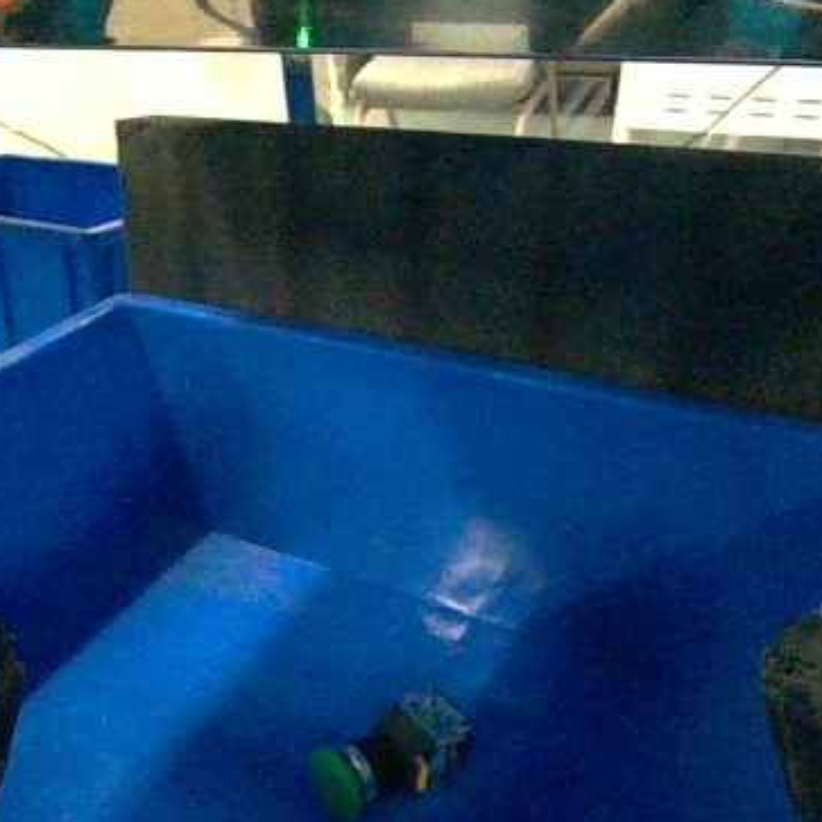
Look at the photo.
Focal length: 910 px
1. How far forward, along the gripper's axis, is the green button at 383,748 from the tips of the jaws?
229 millimeters forward.
